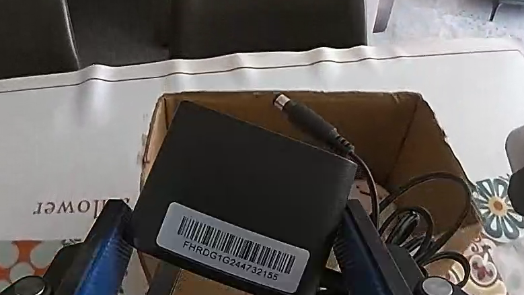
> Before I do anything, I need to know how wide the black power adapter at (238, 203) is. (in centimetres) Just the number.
5.0
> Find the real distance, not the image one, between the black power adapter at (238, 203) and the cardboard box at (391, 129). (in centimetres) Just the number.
30.7
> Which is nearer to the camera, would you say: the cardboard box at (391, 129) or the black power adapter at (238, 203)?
black power adapter
